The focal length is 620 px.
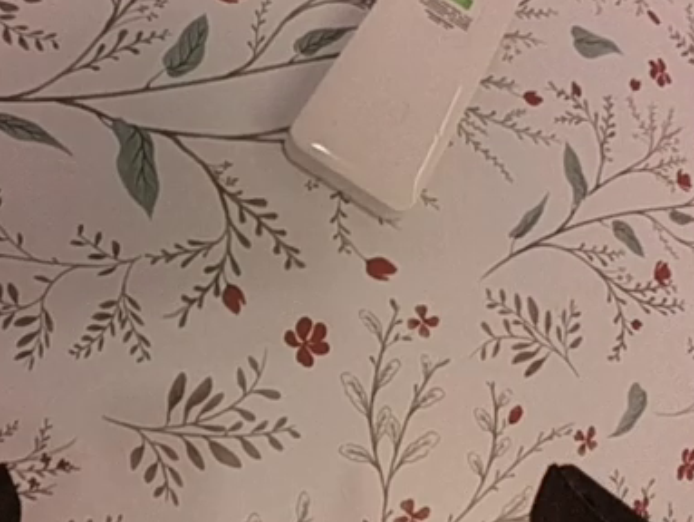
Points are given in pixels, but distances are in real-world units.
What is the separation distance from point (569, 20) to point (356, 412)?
0.712 ft

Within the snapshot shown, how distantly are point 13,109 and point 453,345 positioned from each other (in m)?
0.196

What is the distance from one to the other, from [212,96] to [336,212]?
0.218ft

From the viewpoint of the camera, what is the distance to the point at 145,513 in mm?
200

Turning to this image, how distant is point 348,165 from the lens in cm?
23.0

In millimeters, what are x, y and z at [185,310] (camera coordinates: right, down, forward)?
(-57, 18, 216)

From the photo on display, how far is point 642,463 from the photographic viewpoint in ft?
0.836

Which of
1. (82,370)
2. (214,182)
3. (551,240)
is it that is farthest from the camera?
(551,240)

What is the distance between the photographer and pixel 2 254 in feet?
0.661

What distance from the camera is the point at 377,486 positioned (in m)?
0.223

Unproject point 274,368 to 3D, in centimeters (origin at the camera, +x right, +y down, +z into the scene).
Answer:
(-2.6, 3.9, 22.1)

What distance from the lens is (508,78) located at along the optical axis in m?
0.269

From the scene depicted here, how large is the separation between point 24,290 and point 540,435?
210mm

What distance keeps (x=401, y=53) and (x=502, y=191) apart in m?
0.072

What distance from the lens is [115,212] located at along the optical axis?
21.5cm

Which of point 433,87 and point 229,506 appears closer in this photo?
point 229,506

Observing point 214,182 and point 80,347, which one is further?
point 214,182

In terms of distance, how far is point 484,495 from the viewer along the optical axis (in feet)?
0.765

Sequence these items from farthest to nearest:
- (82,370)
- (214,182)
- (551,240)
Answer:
1. (551,240)
2. (214,182)
3. (82,370)

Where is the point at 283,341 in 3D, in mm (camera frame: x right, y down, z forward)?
(-23, 29, 223)

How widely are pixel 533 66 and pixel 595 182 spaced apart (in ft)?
0.202

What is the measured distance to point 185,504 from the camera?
8.05 inches
